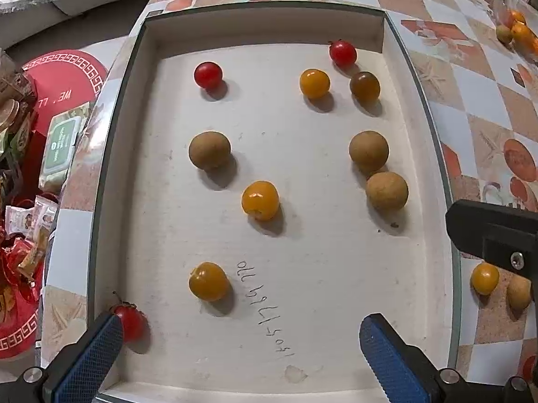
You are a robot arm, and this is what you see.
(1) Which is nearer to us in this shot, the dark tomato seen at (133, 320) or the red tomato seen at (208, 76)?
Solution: dark tomato
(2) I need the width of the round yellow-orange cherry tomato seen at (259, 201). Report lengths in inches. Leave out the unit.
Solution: 0.8
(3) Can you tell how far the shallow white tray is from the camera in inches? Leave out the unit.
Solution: 6.4
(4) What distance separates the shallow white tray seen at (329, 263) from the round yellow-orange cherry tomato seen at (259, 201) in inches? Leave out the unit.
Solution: 2.2
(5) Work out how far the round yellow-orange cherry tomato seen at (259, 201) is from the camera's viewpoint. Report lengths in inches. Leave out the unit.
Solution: 6.2
